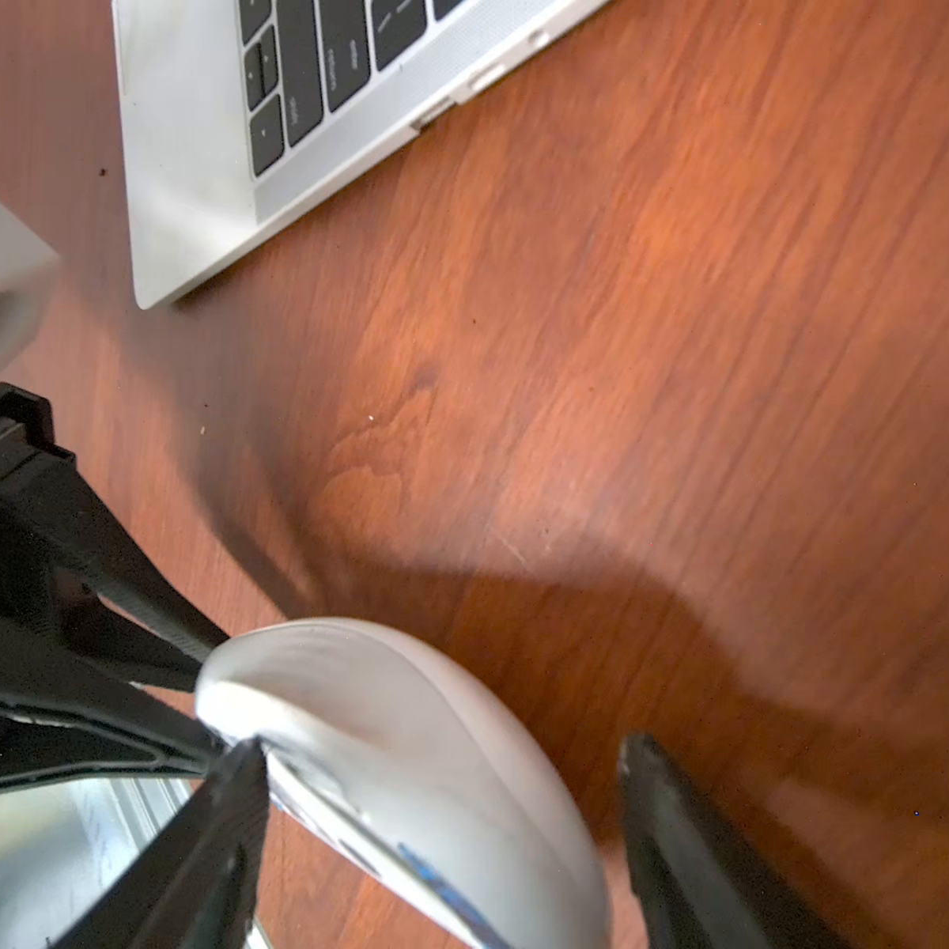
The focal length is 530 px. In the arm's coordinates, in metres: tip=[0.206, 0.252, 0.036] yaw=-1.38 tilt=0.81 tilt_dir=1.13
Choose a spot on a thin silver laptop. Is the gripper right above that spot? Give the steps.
Thin silver laptop: pixel (273, 93)
Spot straight below the gripper: (458, 771)
Error right in the image: about -0.086 m
Error up in the image: about 0.153 m
Image right, in the arm's axes = (cos(yaw), sin(yaw)) = (cos(-1.38), sin(-1.38)) = (0.190, -0.982)
Image up, in the arm's axes = (-sin(yaw), cos(yaw)) = (0.982, 0.190)
Move = error right * image right + error up * image up = -0.086 * (0.190, -0.982) + 0.153 * (0.982, 0.190) = (0.134, 0.114) m
New position = tip + move = (0.206, 0.252) + (0.134, 0.114) = (0.340, 0.366) m
Length of the move = sqrt(0.134^2 + 0.114^2) = 0.176 m
Lined up (within 0.02 m)? 0.176 >= 0.02, so no
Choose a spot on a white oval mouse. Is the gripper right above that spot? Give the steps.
White oval mouse: pixel (410, 769)
Spot straight below the gripper: (458, 771)
Error right in the image: about -0.003 m
Error up in the image: about 0.004 m
Image right, in the arm's axes = (cos(yaw), sin(yaw)) = (cos(-1.38), sin(-1.38)) = (0.190, -0.982)
Image up, in the arm's axes = (-sin(yaw), cos(yaw)) = (0.982, 0.190)
Move = error right * image right + error up * image up = -0.003 * (0.190, -0.982) + 0.004 * (0.982, 0.190) = (0.003, 0.004) m
New position = tip + move = (0.206, 0.252) + (0.003, 0.004) = (0.209, 0.256) m
Length of the move = sqrt(0.003^2 + 0.004^2) = 0.005 m
Lined up (within 0.02 m)? 0.005 < 0.02, so yes
